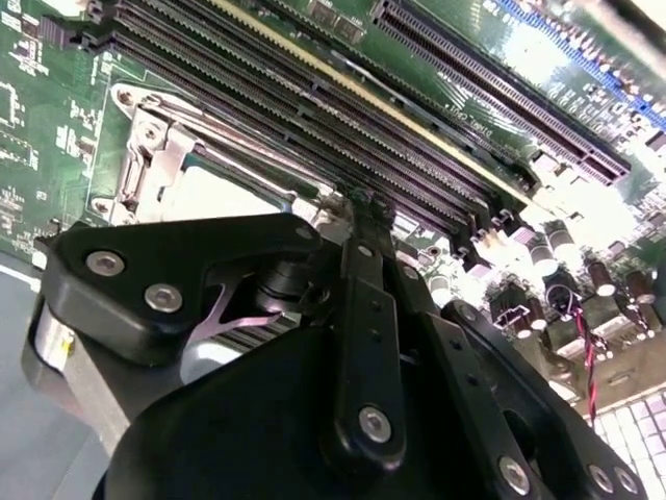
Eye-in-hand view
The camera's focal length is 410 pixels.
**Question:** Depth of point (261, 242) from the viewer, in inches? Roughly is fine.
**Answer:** 4 inches

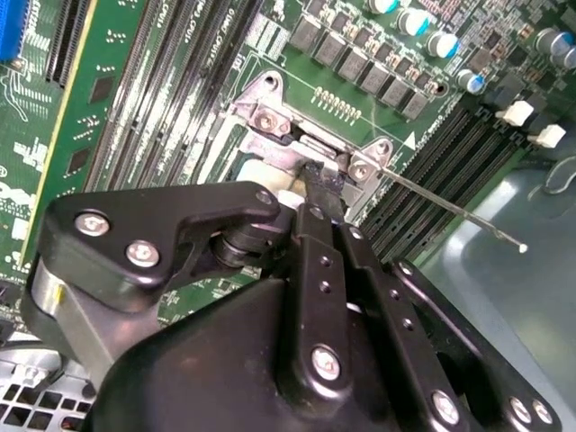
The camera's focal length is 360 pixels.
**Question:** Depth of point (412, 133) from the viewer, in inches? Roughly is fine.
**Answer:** 6 inches

